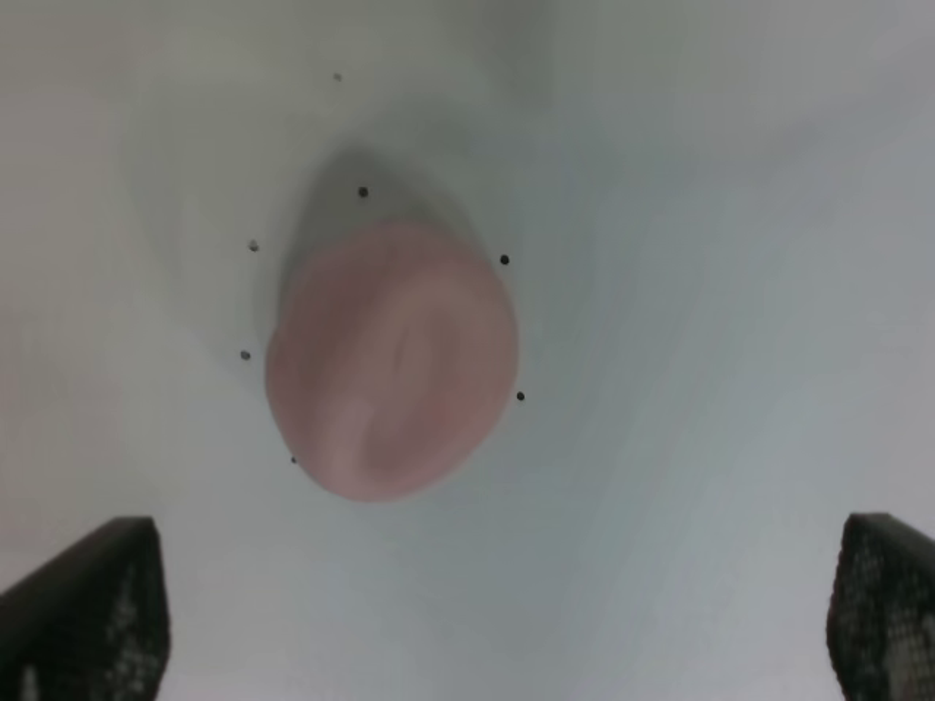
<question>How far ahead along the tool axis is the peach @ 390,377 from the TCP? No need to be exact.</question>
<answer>9 centimeters or so.</answer>
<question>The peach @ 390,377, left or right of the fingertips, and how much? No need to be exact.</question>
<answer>Just about 2 centimeters to the left.</answer>
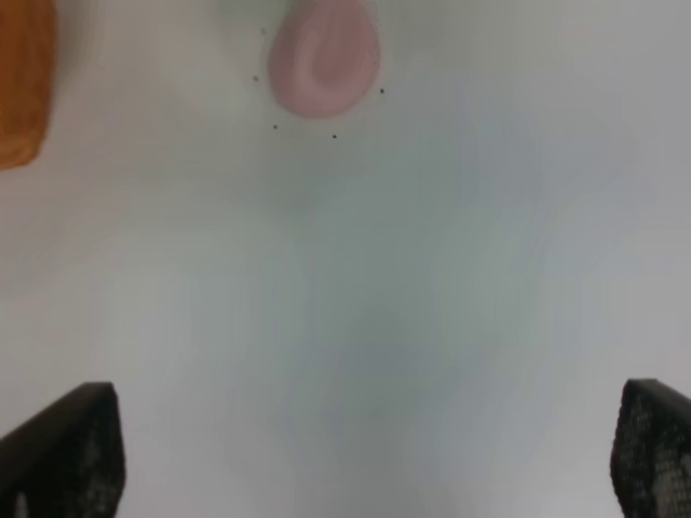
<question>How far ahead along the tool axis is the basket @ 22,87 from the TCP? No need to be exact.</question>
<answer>24 centimeters or so.</answer>
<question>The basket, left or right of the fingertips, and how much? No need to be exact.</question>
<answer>Just about 16 centimeters to the left.</answer>
